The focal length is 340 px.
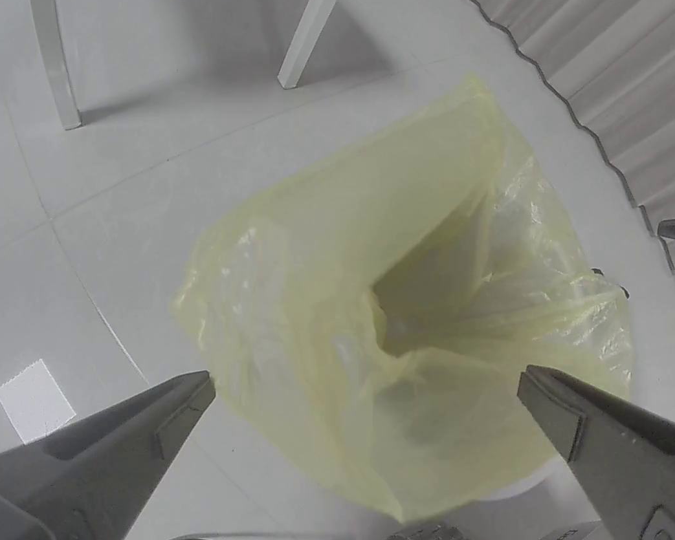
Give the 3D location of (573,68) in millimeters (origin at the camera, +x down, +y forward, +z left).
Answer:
(-727, 930, -890)

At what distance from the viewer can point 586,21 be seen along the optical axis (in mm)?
817

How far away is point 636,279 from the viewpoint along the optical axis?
87.4cm

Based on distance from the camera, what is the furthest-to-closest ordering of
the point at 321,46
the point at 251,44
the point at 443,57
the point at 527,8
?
the point at 527,8, the point at 443,57, the point at 321,46, the point at 251,44

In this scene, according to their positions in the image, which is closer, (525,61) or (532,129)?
(532,129)

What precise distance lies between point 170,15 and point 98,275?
461 millimetres

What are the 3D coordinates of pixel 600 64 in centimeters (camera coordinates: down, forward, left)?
(-72.8, 87.2, -98.6)

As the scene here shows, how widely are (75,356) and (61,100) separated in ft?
0.945

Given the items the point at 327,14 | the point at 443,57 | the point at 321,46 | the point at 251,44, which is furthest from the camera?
the point at 443,57

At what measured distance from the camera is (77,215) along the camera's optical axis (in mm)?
326

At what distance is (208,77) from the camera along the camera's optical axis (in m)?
0.444

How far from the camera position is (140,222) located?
357 mm

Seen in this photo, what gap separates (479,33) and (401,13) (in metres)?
0.409

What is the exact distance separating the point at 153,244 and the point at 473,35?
117.1cm

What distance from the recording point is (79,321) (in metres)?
0.304

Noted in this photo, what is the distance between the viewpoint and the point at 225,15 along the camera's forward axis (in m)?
0.493

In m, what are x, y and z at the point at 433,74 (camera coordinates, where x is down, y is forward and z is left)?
(-0.470, 0.704, -0.233)

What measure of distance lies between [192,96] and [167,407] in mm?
481

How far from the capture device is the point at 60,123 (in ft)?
1.094

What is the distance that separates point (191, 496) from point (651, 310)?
1.324 meters

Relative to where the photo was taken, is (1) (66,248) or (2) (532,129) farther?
(2) (532,129)

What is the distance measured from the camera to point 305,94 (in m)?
0.514

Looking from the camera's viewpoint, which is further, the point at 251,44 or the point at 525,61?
the point at 525,61
